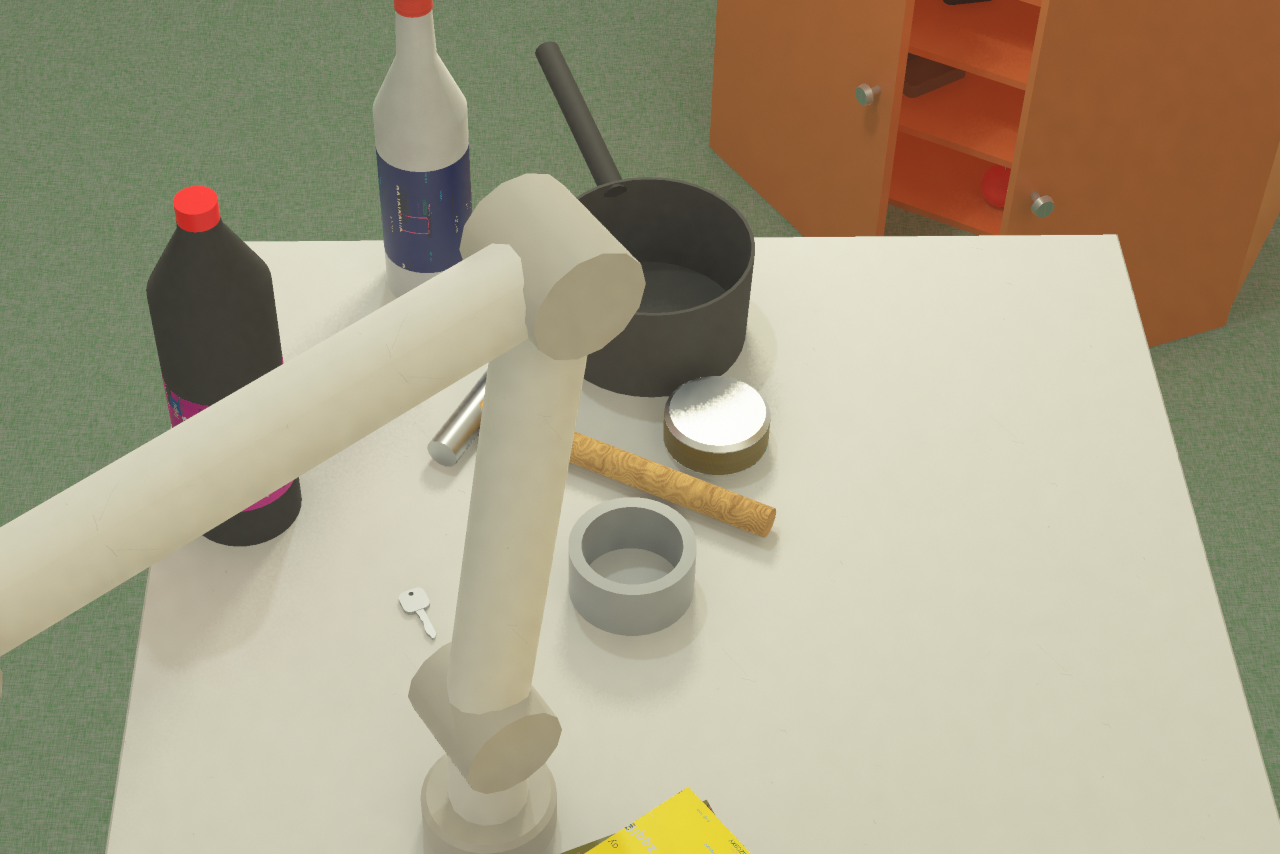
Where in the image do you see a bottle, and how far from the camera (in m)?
[420, 155], 1.763 m

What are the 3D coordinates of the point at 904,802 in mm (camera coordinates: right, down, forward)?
(185, 263, 1546)

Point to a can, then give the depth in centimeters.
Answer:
[716,425], 174.6 centimeters

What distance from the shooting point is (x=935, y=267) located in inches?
76.06

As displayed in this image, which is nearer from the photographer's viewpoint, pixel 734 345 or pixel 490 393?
pixel 490 393

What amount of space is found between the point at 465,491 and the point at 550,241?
0.606 meters

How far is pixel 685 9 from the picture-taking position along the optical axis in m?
3.422

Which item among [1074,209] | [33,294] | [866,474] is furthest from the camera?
[33,294]

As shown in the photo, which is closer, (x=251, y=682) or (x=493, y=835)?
(x=493, y=835)

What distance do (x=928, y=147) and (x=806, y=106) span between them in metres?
0.334

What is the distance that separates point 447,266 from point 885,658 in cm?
51.1

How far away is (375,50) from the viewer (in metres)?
3.334

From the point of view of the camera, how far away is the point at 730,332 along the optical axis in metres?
1.803

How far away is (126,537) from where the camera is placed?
42.02 inches

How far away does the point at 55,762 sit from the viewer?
2.432 m

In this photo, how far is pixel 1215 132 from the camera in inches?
104.84

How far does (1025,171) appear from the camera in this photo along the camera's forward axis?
258.1 cm

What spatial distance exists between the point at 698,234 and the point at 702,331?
14.3cm

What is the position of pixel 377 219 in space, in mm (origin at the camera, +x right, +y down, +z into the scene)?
(-365, -289, 3067)
